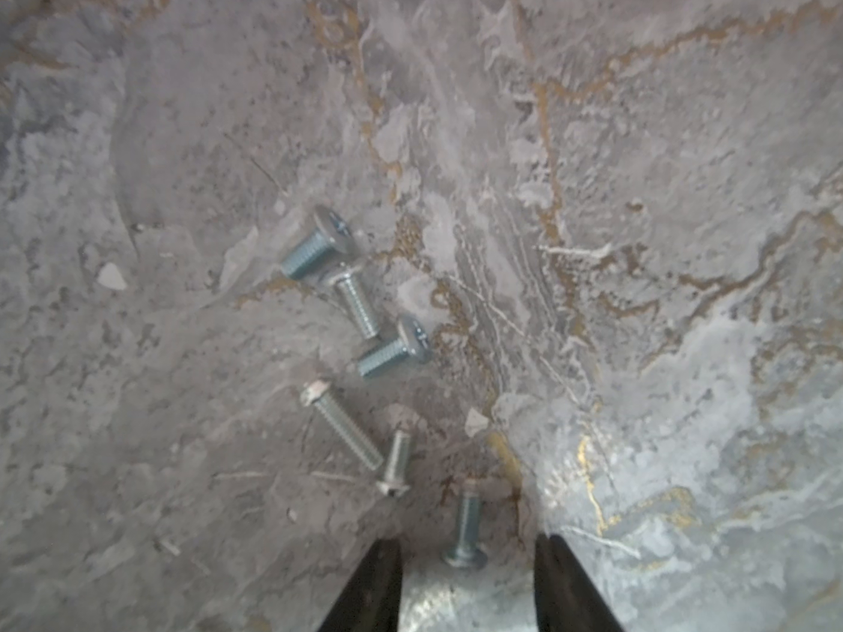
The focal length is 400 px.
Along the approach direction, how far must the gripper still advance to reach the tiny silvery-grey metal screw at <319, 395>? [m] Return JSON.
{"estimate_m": 0.006}
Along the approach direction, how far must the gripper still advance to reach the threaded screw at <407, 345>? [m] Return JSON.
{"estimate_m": 0.010}
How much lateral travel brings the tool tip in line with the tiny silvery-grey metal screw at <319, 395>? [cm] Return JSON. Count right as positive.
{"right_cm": -3.1}
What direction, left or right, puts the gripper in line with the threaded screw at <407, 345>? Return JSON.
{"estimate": "left"}
